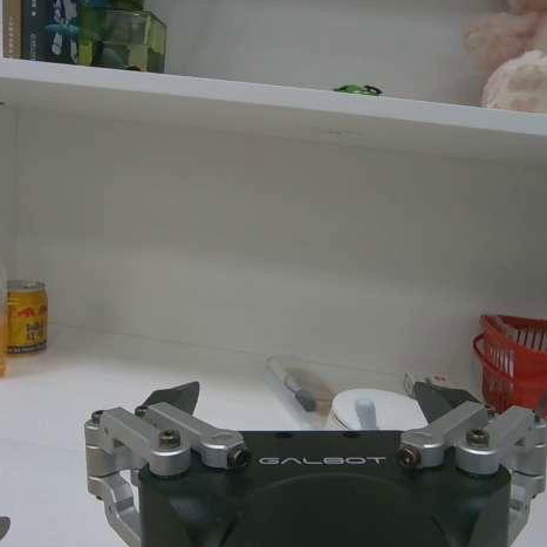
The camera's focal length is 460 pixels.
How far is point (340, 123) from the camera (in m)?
0.47
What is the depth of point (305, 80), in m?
0.64
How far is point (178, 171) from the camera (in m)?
0.68
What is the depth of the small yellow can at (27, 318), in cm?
60.9
